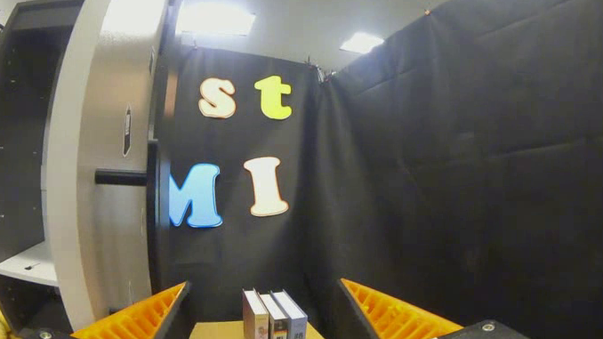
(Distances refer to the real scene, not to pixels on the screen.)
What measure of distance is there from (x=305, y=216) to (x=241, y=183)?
0.33 metres

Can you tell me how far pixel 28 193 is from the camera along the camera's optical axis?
0.45 metres

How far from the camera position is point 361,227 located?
41.83 inches

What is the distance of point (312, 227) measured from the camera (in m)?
1.22

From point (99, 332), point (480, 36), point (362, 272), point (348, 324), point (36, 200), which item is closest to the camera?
point (99, 332)

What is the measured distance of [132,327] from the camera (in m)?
0.09

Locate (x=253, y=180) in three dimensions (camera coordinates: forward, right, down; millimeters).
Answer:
(1217, -204, 53)

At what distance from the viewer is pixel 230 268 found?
3.523 feet

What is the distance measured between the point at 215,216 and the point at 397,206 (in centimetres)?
69.7

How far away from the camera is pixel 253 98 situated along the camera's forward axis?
1332 millimetres

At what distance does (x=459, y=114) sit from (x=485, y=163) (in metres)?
0.18

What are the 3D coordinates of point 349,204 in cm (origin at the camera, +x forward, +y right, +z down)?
(113.7, 19.8, 15.9)

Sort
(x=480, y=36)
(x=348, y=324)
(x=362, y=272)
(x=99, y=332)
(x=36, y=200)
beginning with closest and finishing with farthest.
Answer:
(x=99, y=332) → (x=348, y=324) → (x=36, y=200) → (x=480, y=36) → (x=362, y=272)

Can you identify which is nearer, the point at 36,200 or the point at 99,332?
the point at 99,332

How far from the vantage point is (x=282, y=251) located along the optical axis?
1.18m

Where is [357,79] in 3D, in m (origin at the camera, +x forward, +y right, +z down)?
(1.175, 0.256, -0.438)

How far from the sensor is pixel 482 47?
65.4 cm

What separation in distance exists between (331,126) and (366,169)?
33.4 cm

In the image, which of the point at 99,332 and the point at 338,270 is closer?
the point at 99,332

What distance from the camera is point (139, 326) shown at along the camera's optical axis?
0.09m

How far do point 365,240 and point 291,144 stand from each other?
0.61 metres

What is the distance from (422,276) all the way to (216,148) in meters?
0.98

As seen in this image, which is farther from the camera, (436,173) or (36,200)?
(436,173)
